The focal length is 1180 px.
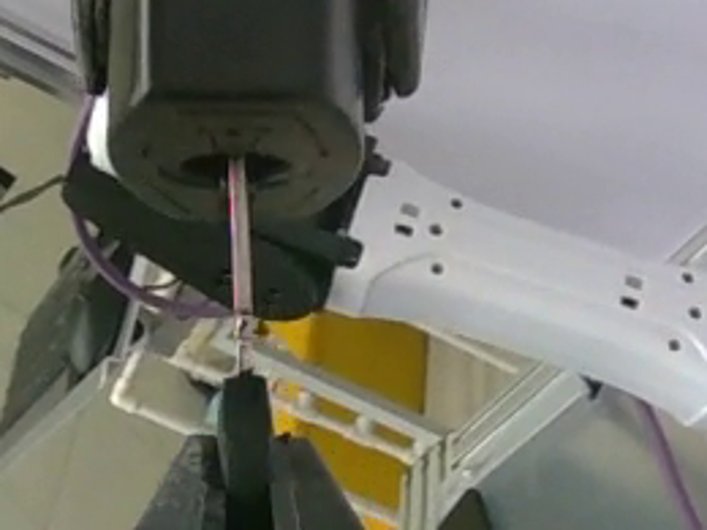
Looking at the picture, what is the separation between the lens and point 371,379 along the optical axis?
8.850ft

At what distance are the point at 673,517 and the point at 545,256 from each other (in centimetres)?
32.0

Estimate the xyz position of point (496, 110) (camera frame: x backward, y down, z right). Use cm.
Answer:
(-84.8, -10.9, 9.9)

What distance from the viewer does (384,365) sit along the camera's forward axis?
8.981 ft

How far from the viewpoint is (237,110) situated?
0.369 feet

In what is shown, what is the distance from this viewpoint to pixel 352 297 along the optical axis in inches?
20.91

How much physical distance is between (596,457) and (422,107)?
0.290 metres

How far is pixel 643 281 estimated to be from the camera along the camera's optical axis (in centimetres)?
53.9

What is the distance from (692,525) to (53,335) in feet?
1.632

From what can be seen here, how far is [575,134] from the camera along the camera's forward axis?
85.9 cm

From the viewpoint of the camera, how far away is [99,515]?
2858mm

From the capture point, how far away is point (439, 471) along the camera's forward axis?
1097mm

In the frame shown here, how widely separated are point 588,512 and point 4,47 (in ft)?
1.755

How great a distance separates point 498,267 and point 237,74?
0.426 metres

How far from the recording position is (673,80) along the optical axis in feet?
2.702

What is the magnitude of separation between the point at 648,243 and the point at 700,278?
38.4cm

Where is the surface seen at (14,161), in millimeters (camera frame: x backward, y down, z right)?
(-920, -82, -270)

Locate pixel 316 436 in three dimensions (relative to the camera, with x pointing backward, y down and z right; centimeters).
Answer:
(-261.5, 38.4, -8.7)
